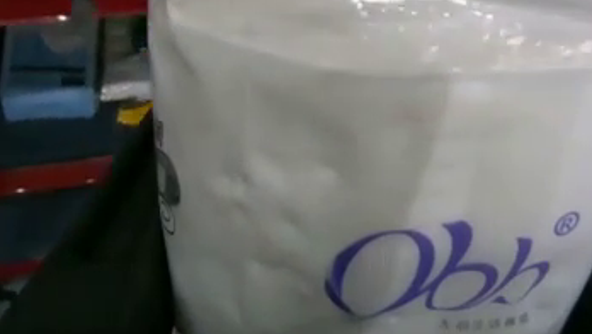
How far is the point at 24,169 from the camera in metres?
0.758

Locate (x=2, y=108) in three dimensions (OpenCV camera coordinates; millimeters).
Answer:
(-398, -80, 754)

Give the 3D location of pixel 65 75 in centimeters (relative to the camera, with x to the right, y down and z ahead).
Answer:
(-31.4, -12.5, 75.3)

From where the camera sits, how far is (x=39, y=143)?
0.768 m

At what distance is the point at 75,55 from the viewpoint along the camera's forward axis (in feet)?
2.437

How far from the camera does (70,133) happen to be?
775 millimetres

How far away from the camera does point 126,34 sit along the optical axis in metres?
0.760

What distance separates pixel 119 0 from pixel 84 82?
0.384 m

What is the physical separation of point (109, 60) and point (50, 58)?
2.99 inches

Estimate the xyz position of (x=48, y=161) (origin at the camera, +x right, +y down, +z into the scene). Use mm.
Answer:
(-337, -9, 764)

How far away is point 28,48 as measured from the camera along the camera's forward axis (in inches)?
29.07

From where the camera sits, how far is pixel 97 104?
78.4 cm

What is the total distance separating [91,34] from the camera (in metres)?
0.747

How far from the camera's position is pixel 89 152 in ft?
2.539
